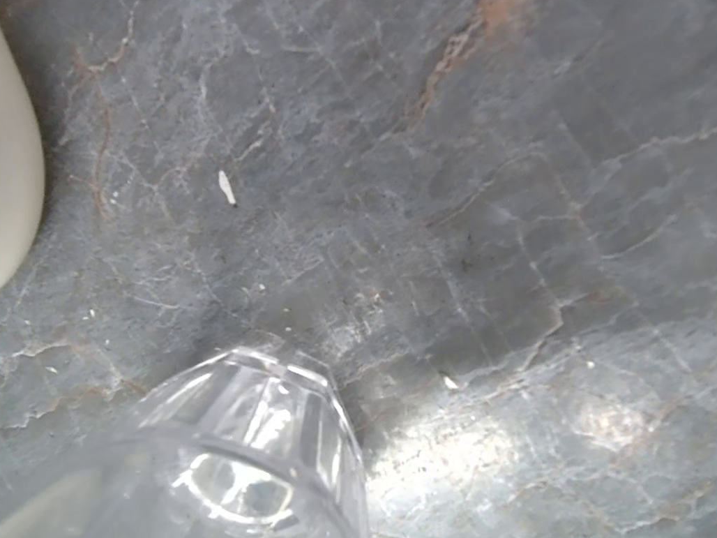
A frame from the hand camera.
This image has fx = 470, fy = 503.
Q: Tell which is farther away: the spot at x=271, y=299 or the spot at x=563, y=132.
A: The spot at x=271, y=299 is the farther one.
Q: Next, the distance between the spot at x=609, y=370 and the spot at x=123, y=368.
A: I'd say 148 mm.
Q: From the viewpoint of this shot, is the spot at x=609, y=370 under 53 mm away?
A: No.
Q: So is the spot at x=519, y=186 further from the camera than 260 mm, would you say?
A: No.
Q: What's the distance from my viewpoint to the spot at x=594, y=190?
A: Around 116 mm.
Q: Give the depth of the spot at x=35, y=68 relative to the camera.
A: Roughly 141 mm from the viewpoint.
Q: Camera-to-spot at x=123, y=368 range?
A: 154 mm or so.
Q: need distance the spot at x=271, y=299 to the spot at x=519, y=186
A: I'd say 75 mm.
